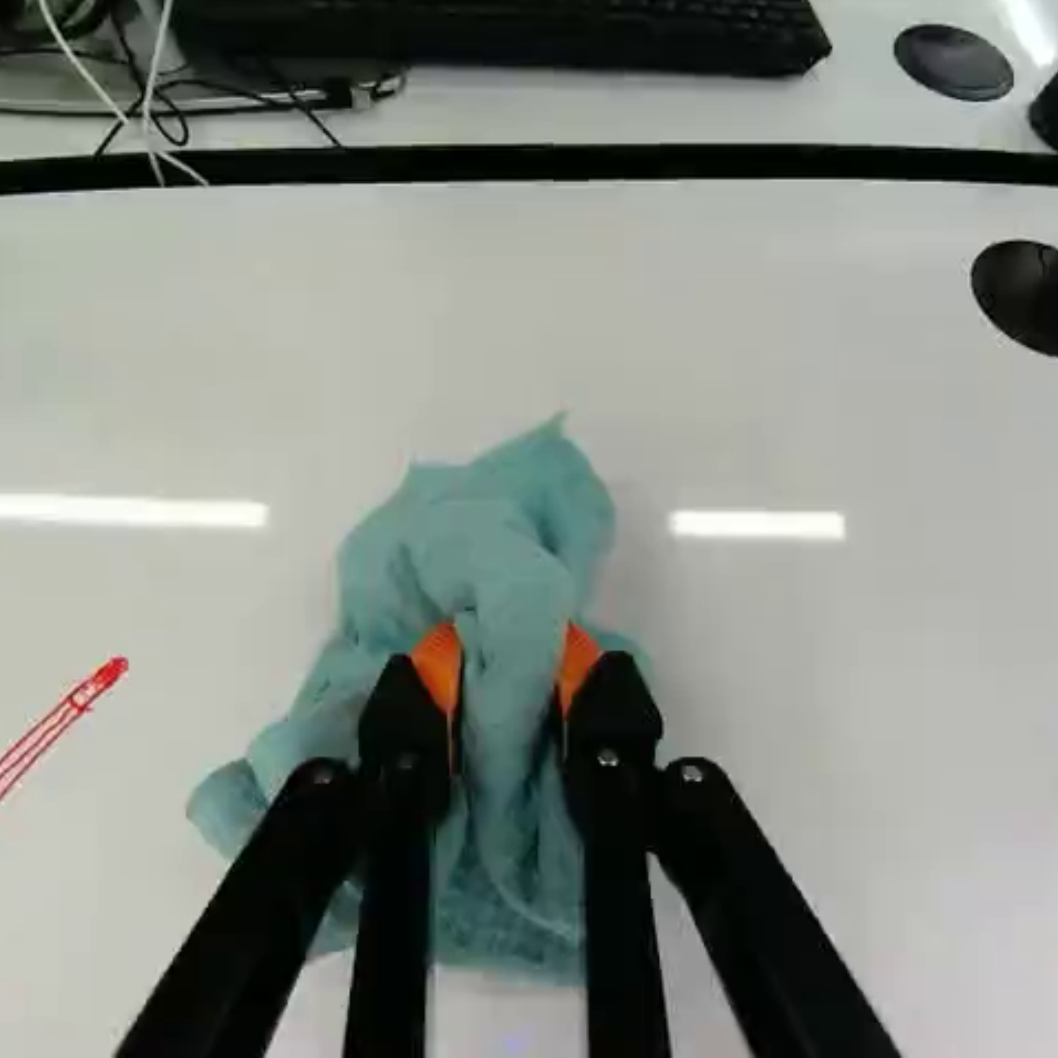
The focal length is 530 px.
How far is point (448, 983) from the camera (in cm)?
20.0
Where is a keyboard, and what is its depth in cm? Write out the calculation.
Pixel: (676, 34)
Endpoints: (180, 36), (826, 36)
Size in the image = 826 − 180 = 646 px
Physical size ≈ 43.0 cm
Distance from the camera = focal length × physical size / size in the image = 530 × 43.0 / 646 = 35.3 cm
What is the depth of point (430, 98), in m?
0.360
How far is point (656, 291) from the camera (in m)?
0.309
